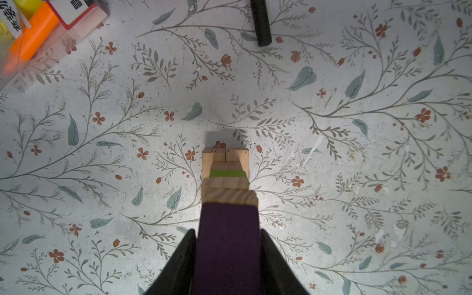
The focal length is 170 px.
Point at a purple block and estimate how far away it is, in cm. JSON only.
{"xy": [236, 264], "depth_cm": 6.7}
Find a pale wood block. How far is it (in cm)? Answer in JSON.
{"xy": [212, 154], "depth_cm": 17.2}
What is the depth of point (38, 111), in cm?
19.4
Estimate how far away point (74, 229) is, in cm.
21.5
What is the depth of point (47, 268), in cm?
22.3
